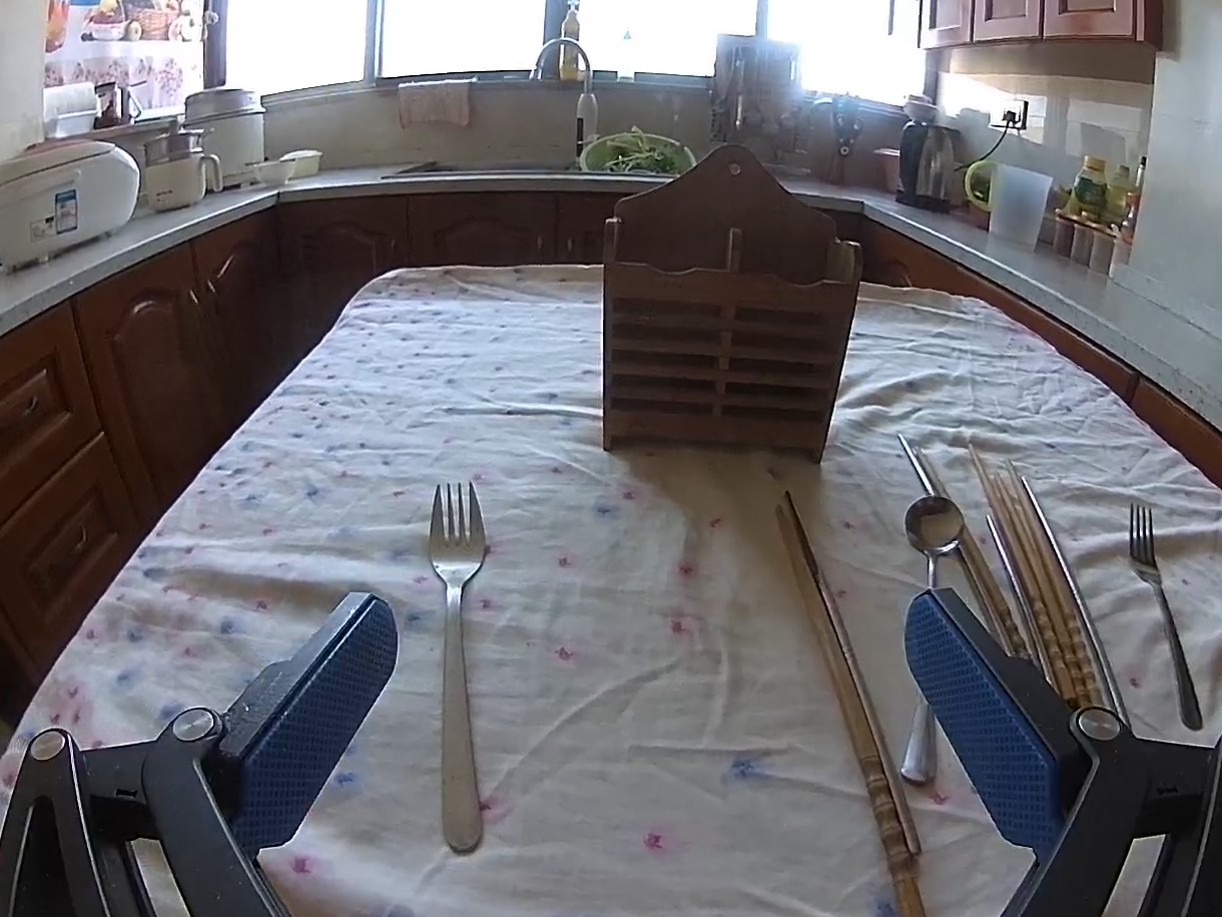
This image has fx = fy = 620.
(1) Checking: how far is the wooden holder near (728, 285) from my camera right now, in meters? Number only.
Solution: 0.338
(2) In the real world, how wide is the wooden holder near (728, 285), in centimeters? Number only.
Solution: 14.4
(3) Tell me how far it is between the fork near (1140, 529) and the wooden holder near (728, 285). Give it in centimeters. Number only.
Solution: 31.9
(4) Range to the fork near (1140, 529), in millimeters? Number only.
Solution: 307
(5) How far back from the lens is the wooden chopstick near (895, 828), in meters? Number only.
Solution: 0.166
